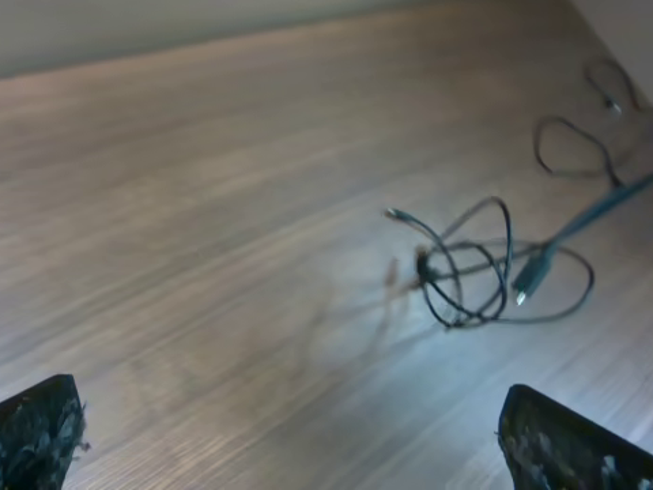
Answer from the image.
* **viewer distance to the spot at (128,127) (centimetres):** 41
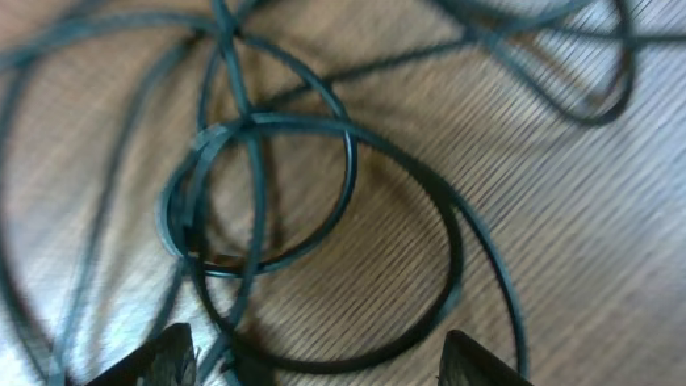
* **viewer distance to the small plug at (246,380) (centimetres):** 13
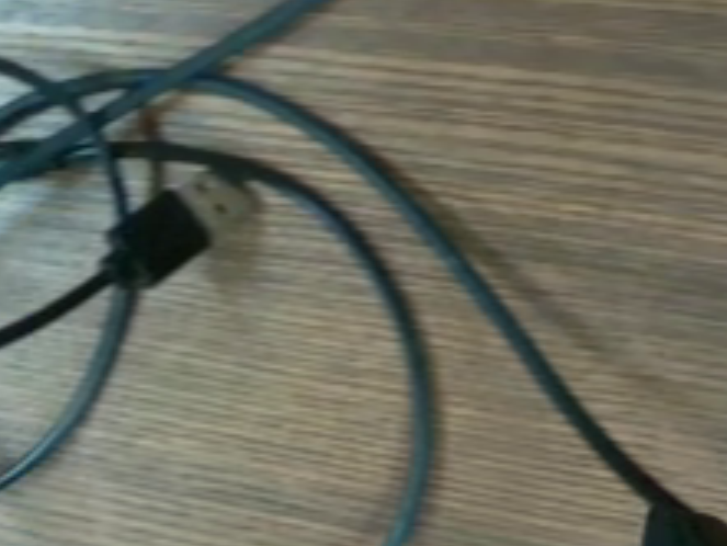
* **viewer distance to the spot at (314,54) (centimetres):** 22
